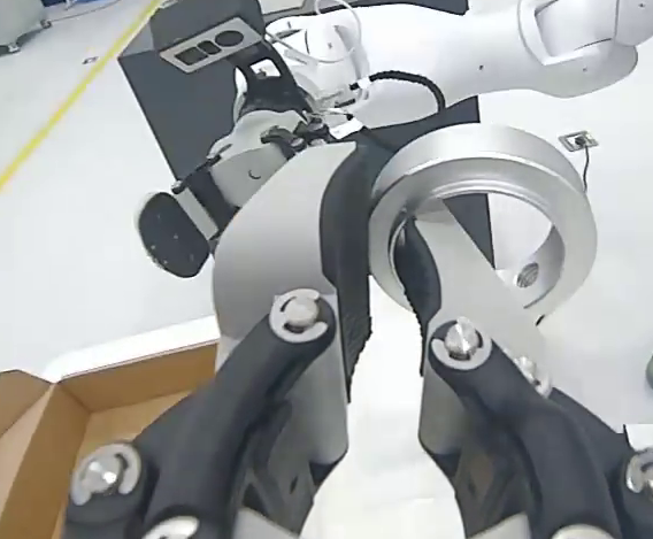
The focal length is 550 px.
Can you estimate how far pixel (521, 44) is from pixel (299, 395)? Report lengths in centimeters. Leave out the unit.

53.1

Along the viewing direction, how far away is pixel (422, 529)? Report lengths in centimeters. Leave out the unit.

50.6

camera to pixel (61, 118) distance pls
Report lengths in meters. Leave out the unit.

3.613

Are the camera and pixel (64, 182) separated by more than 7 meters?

No

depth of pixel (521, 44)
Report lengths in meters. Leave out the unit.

0.517

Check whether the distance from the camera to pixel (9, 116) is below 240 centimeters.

No

